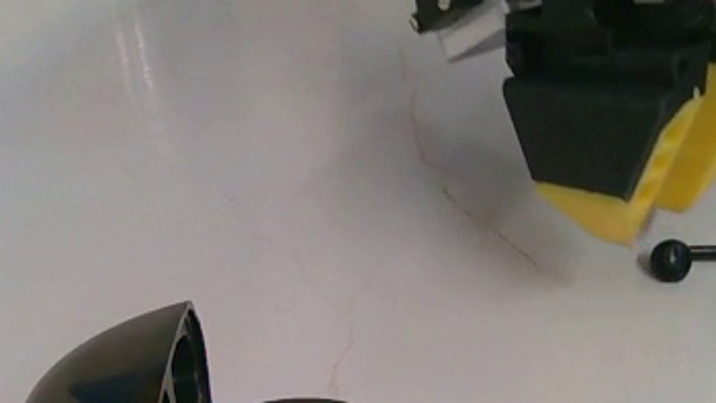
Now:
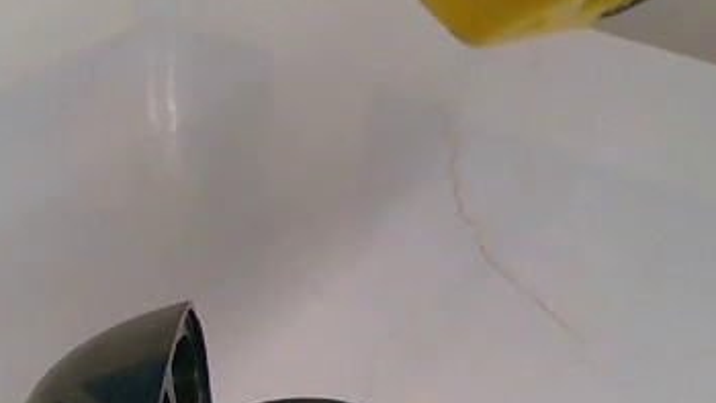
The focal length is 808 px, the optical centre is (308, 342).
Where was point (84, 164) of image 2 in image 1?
[65, 160]
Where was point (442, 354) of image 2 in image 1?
[414, 300]
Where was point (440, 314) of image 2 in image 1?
[410, 260]
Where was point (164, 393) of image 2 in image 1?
on the gripper
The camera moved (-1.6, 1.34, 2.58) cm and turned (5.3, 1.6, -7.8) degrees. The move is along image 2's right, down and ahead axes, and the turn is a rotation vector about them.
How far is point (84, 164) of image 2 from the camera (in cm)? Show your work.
Same point in image 1: (65, 160)
Lens distortion: small
With the camera's turn undone = (65, 160) rotated by (-5.3, -1.6, 7.8) degrees = (67, 203)
Shift in y = 203 − 164 = 39 px
Pixels from centre = 203 − 342 = -139 px
Depth = (focal length × move down − pixels from centre × move ahead) / shift = (808 × 1.34 − (-139) × 2.58) / 39 = (1082.72 − (-358.62)) / 39 = 1441.34 / 39 = 37.0 cm
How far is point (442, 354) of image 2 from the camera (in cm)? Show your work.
Same point in image 1: (414, 300)
Lens distortion: small
With the camera's turn undone = (414, 300) rotated by (-5.3, -1.6, 7.8) degrees = (391, 388)
Shift in x = 391 − 442 = -51 px
Pixels from centre = 391 − 308 = 83 px
Depth = (focal length × move right − pixels from centre × move ahead) / shift = (808 × (-1.6) − 83 × 2.58) / (-51) = (-1292.8 − 214.14) / (-51) = -1506.94 / (-51) = 29.5 cm
